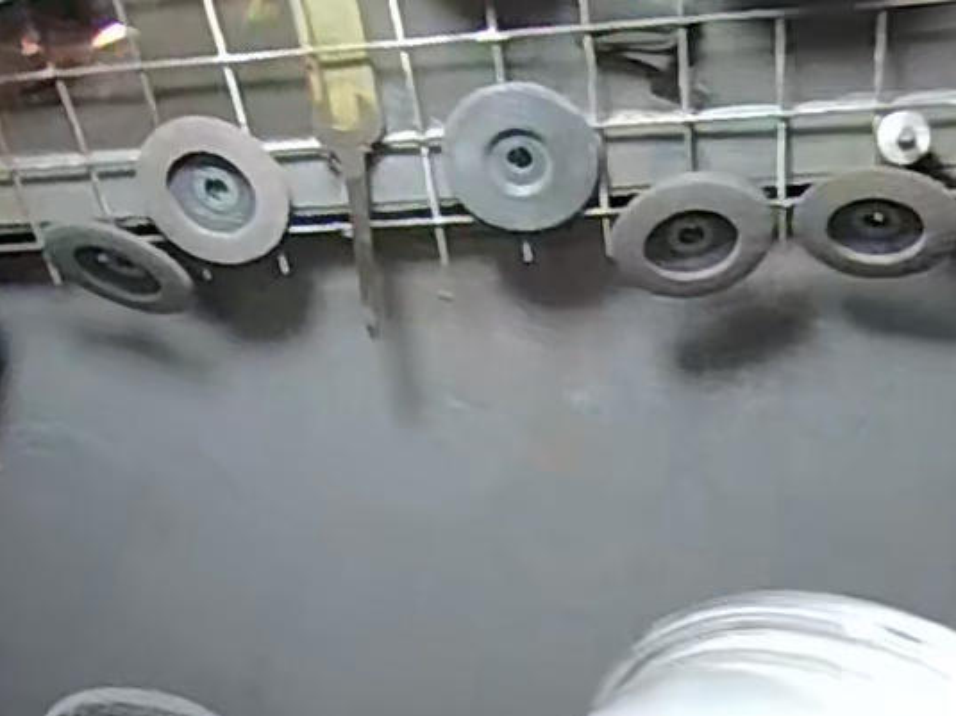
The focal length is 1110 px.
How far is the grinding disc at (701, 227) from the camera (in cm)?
68.2
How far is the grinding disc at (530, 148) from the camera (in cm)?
67.8
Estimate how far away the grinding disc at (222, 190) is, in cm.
71.6
